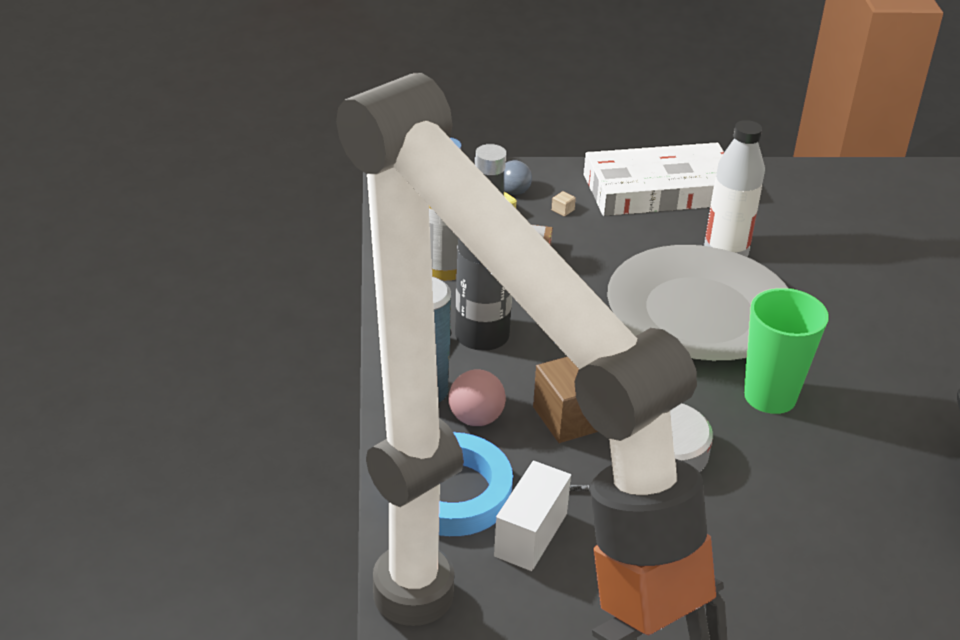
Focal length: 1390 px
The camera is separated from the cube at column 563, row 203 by one hundred sixty-nine centimetres.
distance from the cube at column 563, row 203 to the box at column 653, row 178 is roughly twelve centimetres
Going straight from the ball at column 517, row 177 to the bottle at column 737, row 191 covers twenty-eight centimetres.
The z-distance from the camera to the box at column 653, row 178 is one hundred seventy-two centimetres.
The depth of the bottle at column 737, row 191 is one hundred fifty-eight centimetres.
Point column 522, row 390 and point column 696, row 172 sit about forty-four centimetres from each other.
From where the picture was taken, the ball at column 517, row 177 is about one hundred seventy-one centimetres away.
